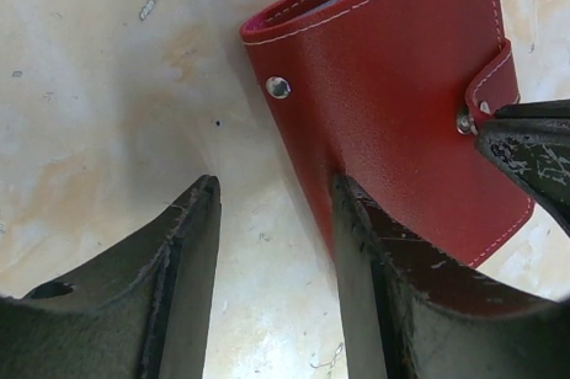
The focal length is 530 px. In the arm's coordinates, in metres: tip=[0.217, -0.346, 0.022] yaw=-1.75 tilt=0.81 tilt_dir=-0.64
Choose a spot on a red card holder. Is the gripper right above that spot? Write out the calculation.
Red card holder: pixel (378, 51)
Going straight down, the gripper lands at: (257, 178)
Gap right in the image: about 0.026 m
Gap up in the image: about 0.038 m
Image right, in the arm's axes = (cos(yaw), sin(yaw)) = (cos(-1.75), sin(-1.75)) = (-0.178, -0.984)
Image up, in the arm's axes = (-sin(yaw), cos(yaw)) = (0.984, -0.178)
Move = gap right * image right + gap up * image up = 0.026 * (-0.178, -0.984) + 0.038 * (0.984, -0.178) = (0.033, -0.032) m
Target = tip + move = (0.217, -0.346) + (0.033, -0.032) = (0.250, -0.378) m
Length of the move = sqrt(0.033^2 + (-0.032)^2) = 0.046 m
Lined up (within 0.02 m)? 0.046 >= 0.02, so no
